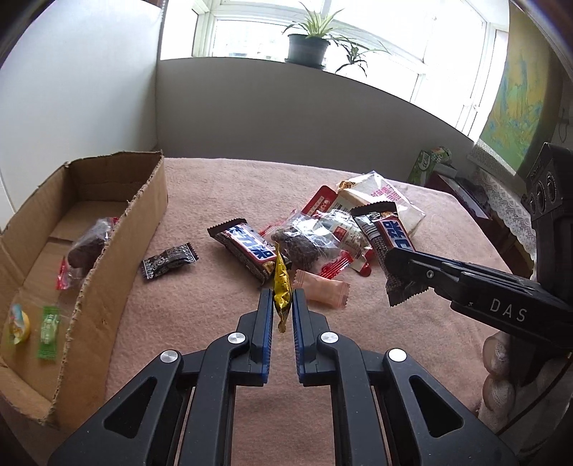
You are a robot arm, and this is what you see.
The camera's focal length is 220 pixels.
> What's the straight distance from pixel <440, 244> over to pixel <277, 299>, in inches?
12.1 in
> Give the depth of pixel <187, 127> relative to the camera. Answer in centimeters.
64.8 cm
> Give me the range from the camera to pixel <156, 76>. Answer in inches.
19.3 in
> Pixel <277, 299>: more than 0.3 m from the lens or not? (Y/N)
N
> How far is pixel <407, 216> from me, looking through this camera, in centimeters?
25.1 cm
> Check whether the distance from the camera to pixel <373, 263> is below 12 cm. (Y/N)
N
